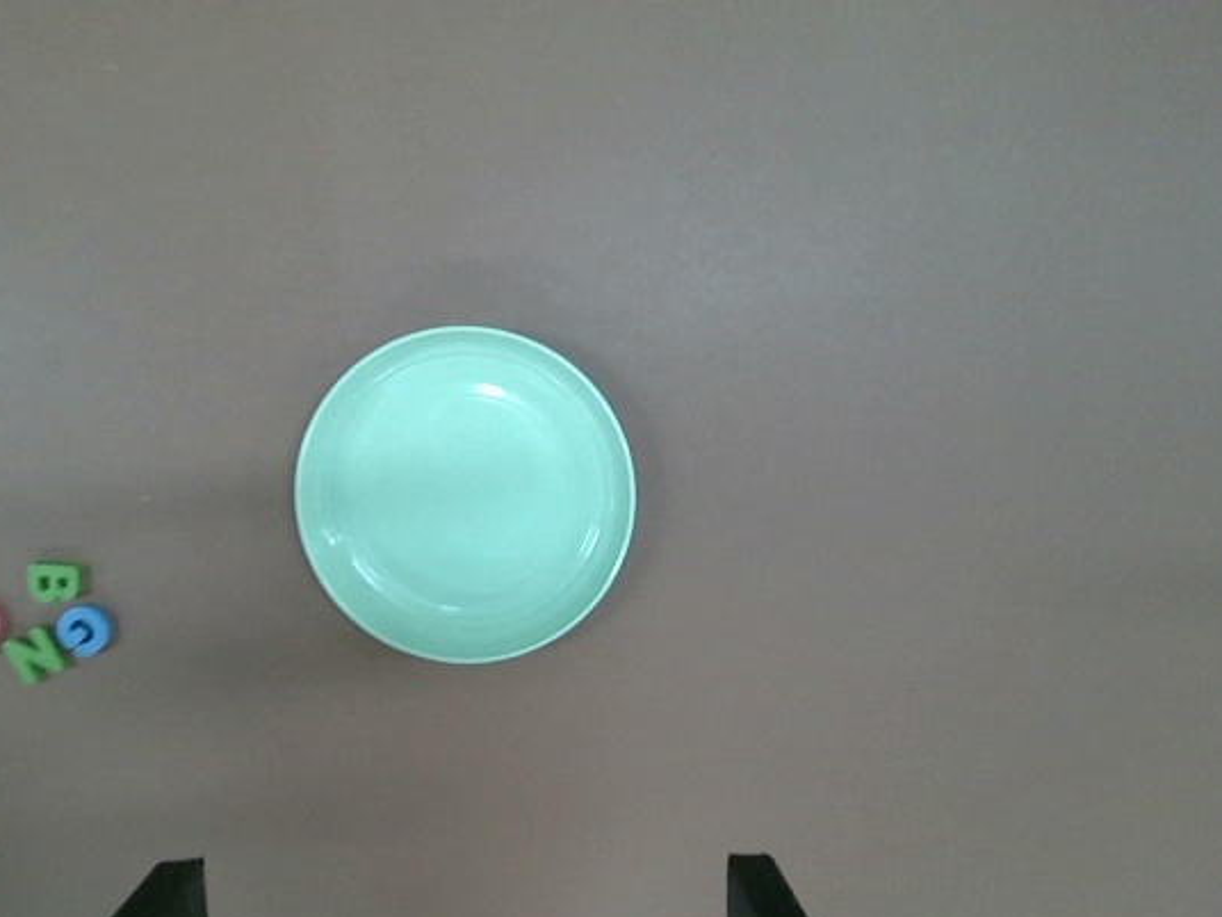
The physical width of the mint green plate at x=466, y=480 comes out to 19.8 cm.
